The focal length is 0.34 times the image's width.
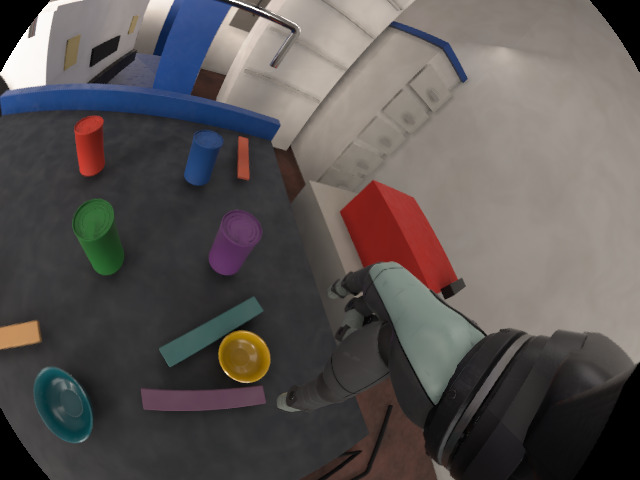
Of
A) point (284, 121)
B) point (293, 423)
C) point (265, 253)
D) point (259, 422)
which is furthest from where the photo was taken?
point (284, 121)

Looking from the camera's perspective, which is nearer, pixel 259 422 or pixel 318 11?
pixel 259 422

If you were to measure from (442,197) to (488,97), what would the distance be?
102.7 centimetres

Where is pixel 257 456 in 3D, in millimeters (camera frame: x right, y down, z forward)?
(-96, 333, 206)

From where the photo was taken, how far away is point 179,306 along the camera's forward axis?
0.281 metres

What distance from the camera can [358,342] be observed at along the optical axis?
9.0 cm

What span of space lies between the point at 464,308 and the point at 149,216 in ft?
6.194

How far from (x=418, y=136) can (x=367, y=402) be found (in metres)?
2.331

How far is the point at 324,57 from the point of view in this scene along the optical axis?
1.480 meters

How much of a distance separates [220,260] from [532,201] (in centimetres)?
181.4

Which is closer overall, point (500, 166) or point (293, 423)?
point (293, 423)

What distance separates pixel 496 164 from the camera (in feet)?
3.934

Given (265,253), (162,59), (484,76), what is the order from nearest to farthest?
(265,253) < (162,59) < (484,76)

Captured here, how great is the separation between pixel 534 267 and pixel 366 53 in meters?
2.401

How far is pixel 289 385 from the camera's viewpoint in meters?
0.313

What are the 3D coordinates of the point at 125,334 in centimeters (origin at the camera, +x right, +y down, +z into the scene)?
(-28.0, 13.6, 20.2)

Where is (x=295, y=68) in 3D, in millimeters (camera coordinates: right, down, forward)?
(-223, -1558, 1540)

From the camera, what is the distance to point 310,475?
2.592ft

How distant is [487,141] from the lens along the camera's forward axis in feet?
4.046

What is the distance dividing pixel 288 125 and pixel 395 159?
1.181 m

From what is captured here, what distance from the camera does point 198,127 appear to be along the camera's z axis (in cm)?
51.0

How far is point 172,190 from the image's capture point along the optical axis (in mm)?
372
